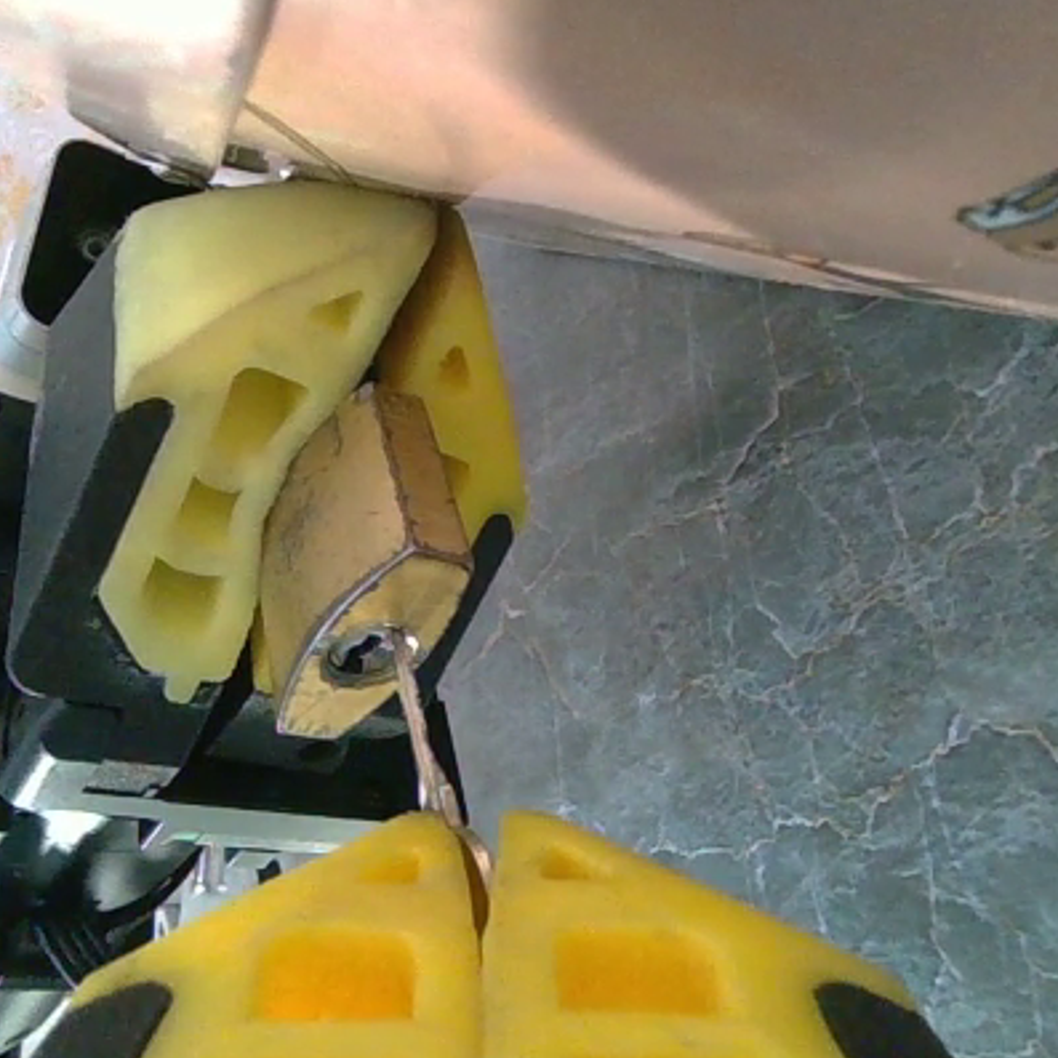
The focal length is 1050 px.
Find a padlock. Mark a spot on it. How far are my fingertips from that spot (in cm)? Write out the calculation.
Where the fingertips would meet: at (492, 868), depth: about 9.3 cm
Padlock: at (366, 560), depth: about 10.1 cm
Forward = object depth - fingertip depth = 10.1 - 9.3 = 0.8 cm
Right of the fingertips: about -1.2 cm
Down from the fingertips: about -2.7 cm
Total distance = sqrt(forward^2 + right^2 + down^2) = sqrt(0.8^2 + (-1.2)^2 + (-2.7)^2) = 3.1 cm
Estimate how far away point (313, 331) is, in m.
0.12
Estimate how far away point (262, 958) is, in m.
0.07
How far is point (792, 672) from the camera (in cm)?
15.3
